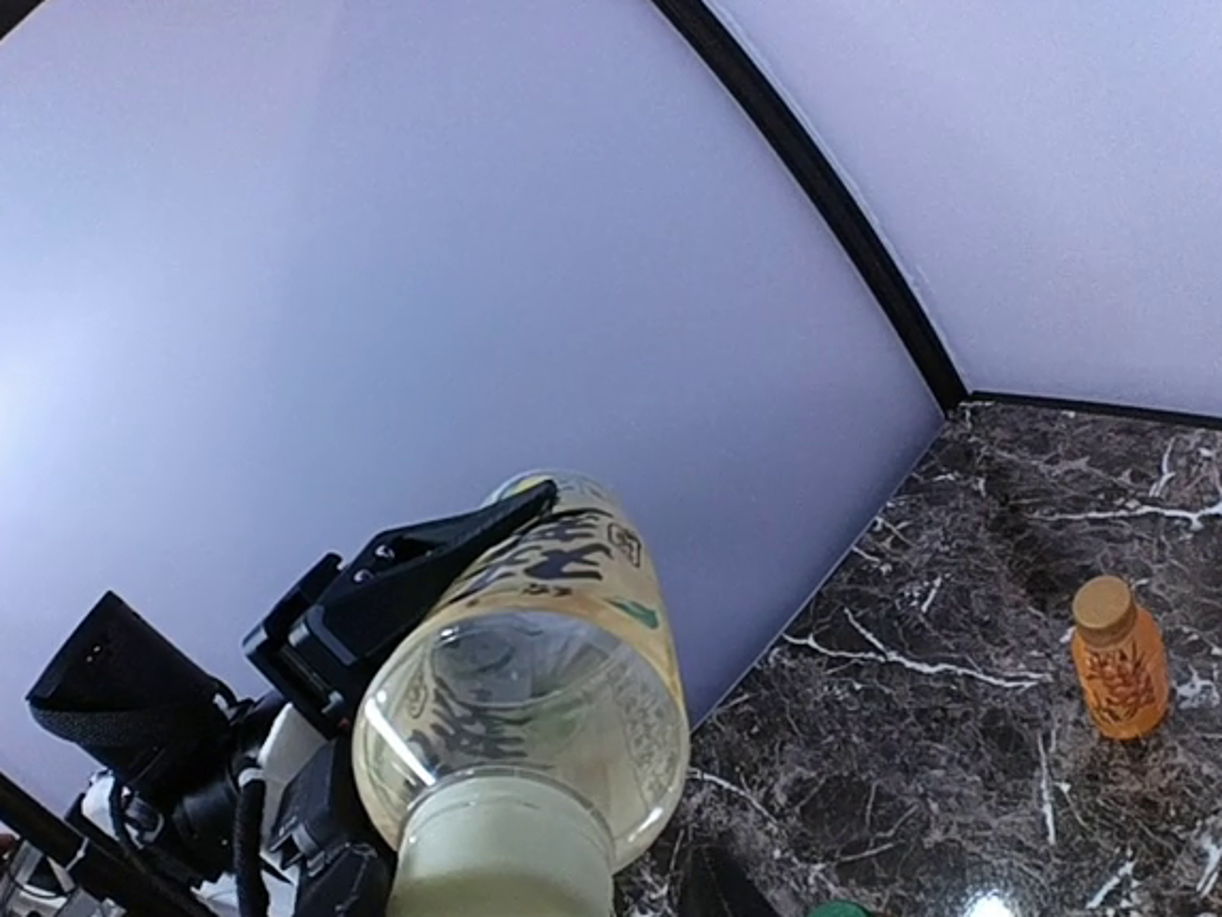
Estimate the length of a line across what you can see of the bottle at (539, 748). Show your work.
Physical span ≈ 5.6 cm
Endpoints: (380, 673), (670, 810)
Span in pixels = √((670 − 380)² + (810 − 673)²) = 321 px
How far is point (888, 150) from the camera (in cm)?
58.2
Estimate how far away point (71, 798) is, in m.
0.565
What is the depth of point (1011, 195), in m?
0.500
